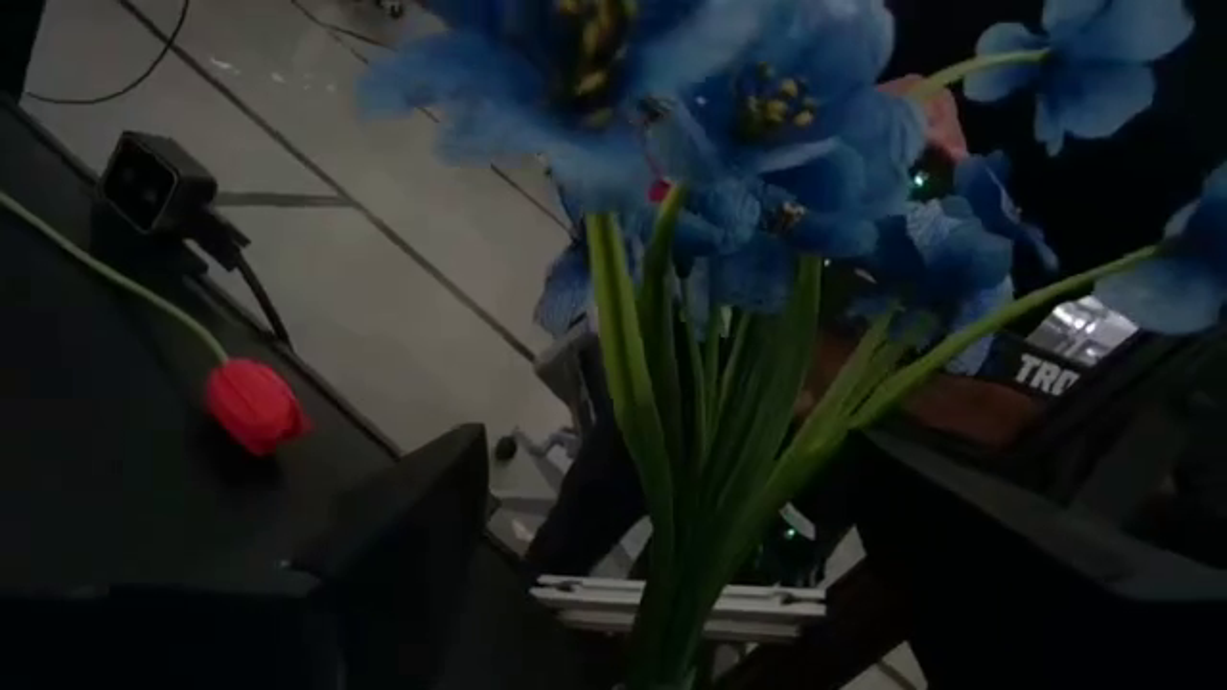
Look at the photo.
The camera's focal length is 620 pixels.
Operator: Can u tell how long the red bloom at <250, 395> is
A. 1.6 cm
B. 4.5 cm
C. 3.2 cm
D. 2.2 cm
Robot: B
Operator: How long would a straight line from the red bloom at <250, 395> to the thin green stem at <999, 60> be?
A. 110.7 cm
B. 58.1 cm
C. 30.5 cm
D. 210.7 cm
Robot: C
